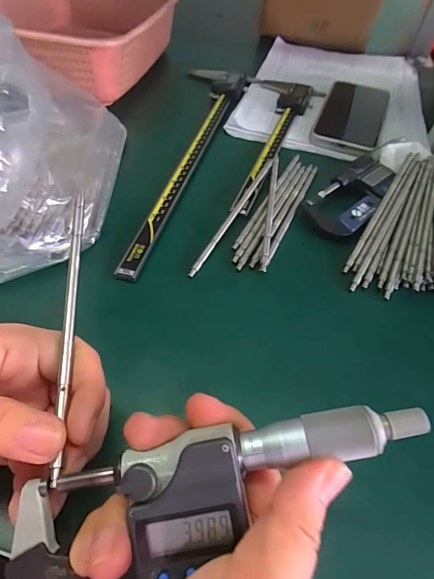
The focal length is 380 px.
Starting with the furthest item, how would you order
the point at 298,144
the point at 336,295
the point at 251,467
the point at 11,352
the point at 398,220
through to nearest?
the point at 298,144
the point at 398,220
the point at 336,295
the point at 11,352
the point at 251,467

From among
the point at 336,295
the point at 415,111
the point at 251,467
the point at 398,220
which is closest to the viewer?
the point at 251,467

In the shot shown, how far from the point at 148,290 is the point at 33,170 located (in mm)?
107

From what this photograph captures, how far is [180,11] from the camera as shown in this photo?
1.989 feet

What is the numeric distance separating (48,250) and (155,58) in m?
0.342

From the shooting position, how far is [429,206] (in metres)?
0.317

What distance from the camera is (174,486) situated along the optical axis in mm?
132

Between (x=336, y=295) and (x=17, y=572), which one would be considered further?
(x=336, y=295)

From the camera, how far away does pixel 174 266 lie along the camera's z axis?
0.294m

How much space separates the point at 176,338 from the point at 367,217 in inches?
7.59

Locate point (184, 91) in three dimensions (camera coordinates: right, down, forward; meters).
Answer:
(-0.042, -0.260, 0.503)

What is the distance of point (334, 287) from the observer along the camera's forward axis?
0.294 m

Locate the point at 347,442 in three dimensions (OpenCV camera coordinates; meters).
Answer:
(0.048, 0.056, 0.140)

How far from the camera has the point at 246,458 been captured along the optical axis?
0.141m

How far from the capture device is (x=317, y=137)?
411mm

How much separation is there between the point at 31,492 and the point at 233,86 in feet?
1.533

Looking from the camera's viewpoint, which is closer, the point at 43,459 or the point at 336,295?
the point at 43,459

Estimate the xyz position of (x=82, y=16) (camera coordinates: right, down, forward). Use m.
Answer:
(-0.201, -0.409, 0.572)

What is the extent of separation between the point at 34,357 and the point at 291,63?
0.545 m

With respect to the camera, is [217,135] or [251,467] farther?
[217,135]

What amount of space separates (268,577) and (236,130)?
403mm

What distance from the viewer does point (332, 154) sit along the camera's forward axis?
0.406m

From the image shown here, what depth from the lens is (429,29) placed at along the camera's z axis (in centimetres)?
58.2
